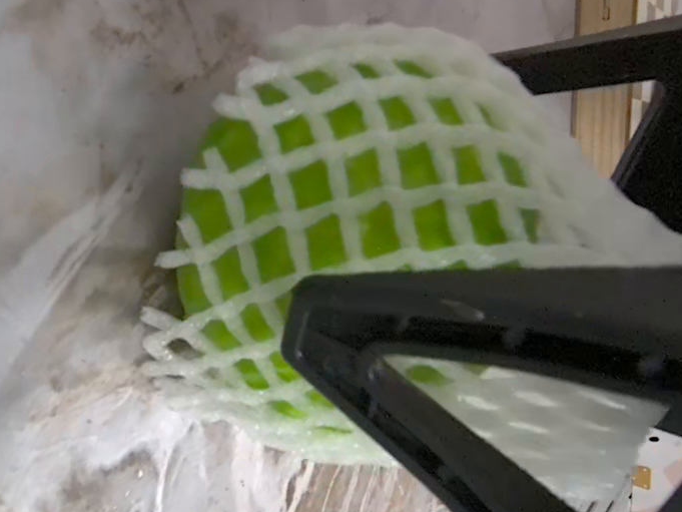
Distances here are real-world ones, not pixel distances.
The vector from the spot at (433, 231) to the spot at (95, 95) has a length of 2.8 inches.
The estimated depth of the spot at (141, 327) from the camera is 5.8 inches.
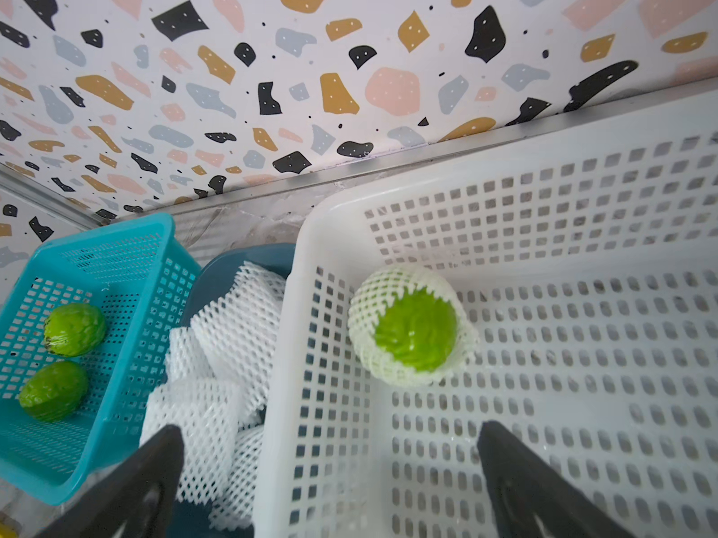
The vector from the white basket located at (419, 182) to the spot at (122, 145) has a length of 18.4 inches.
The estimated depth of the spot at (122, 145) from the camera is 16.7 inches.
